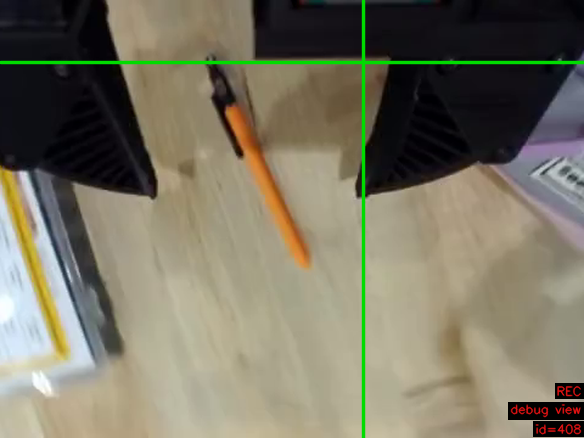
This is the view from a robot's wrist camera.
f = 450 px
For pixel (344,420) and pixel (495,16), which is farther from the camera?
pixel (344,420)
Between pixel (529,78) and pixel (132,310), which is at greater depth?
The more distant is pixel (132,310).
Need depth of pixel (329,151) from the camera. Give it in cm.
Somewhere near 28.7 cm.
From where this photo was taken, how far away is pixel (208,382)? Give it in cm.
Its depth is about 31.5 cm.
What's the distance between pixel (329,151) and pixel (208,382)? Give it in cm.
roughly 18.3 cm
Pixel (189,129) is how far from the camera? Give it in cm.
Around 29.4 cm.
